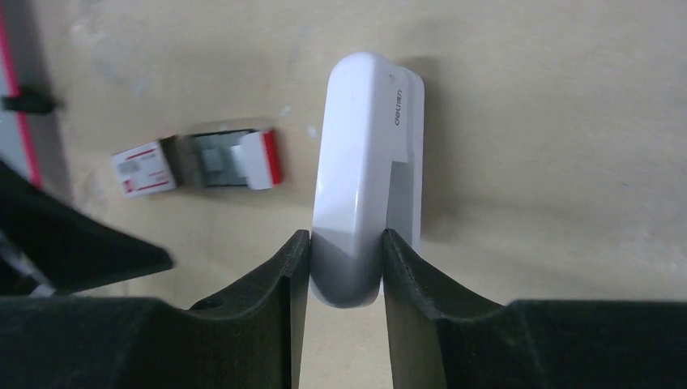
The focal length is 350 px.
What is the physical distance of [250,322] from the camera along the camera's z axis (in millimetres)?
55

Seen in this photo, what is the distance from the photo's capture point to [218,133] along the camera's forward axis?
0.758 ft

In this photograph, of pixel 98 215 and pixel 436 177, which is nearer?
pixel 436 177

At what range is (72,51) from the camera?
0.944 feet

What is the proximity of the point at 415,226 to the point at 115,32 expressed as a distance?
0.863ft

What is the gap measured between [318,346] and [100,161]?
258 mm

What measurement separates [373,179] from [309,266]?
1.67 inches

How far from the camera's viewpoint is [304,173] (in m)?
0.22

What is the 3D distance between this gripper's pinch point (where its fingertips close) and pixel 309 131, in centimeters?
8.3

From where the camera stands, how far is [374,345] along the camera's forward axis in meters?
0.23

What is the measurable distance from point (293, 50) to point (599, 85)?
0.15m

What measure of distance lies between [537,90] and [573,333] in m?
0.14

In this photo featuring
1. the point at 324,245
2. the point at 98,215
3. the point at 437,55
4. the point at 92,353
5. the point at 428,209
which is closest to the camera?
the point at 92,353

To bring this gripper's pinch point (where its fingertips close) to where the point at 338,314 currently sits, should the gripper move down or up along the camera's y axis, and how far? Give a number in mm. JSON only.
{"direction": "down", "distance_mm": 63}

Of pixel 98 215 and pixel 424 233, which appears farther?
pixel 98 215

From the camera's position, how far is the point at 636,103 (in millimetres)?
135

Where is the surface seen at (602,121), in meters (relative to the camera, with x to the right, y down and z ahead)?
(0.103, -0.032, 0.142)

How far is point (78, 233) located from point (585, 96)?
10.12 inches

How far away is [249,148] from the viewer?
21.0 cm

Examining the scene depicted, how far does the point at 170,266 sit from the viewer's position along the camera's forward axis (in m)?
0.21

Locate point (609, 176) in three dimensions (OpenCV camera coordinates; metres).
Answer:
(0.109, -0.010, 0.146)

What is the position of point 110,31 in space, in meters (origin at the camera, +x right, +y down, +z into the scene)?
(-0.179, -0.127, 0.260)

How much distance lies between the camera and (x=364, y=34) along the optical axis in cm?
17.5

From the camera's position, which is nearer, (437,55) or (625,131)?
(625,131)

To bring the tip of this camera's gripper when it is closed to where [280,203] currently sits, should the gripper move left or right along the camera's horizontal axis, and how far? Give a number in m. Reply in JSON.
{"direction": "left", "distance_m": 0.045}

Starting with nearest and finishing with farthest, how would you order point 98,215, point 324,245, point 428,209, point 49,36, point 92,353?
point 92,353
point 324,245
point 428,209
point 49,36
point 98,215

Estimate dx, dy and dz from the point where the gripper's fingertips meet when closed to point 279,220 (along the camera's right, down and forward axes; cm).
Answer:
(-4.6, -0.2, 9.0)
